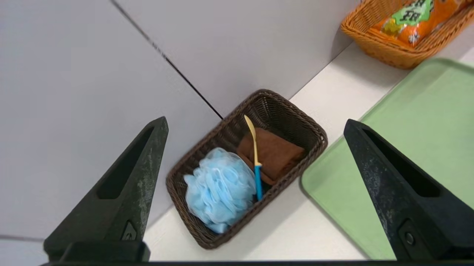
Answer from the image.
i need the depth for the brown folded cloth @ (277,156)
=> 45 cm
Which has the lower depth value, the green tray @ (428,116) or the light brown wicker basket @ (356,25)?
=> The green tray
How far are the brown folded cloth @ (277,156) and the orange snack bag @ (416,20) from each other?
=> 39 cm
